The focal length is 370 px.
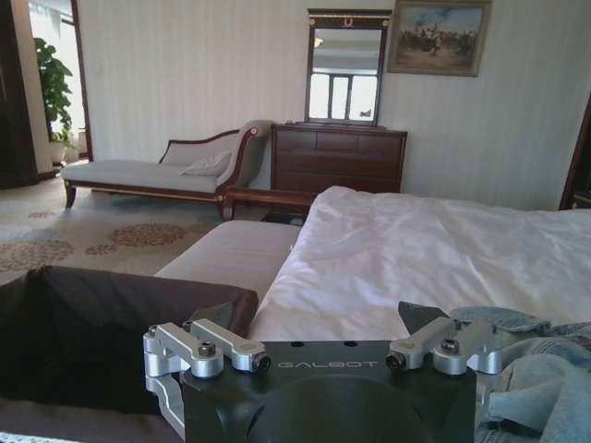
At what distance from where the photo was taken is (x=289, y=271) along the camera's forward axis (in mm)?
810

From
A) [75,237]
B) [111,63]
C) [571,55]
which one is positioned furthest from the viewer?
[111,63]

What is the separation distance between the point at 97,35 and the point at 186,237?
2.455 metres

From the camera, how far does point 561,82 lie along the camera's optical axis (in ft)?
10.454

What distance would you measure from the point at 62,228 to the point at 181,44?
2.053m

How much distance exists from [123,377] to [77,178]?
320.5cm

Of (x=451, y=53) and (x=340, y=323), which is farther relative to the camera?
(x=451, y=53)

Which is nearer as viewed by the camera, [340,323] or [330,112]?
[340,323]

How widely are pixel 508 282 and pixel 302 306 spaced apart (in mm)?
501

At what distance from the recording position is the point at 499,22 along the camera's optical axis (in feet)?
10.258

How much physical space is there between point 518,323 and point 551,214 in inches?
57.35

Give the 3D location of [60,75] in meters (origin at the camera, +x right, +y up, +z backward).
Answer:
(-3.123, 2.003, -4.774)

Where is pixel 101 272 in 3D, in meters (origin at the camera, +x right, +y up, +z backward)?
(-0.361, -0.086, -0.670)

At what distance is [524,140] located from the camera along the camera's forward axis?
335.8cm

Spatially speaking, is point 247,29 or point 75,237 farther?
point 247,29

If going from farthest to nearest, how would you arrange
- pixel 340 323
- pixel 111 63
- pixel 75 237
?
pixel 111 63 > pixel 75 237 > pixel 340 323

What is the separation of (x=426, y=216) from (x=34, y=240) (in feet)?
8.625

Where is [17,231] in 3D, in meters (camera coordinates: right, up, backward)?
(-2.094, -0.036, -2.704)

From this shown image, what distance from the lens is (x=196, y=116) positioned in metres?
3.711

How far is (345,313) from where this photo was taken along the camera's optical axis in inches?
26.10

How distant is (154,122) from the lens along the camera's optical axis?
12.423 feet

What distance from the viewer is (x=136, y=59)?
3.632m

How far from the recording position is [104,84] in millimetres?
3748
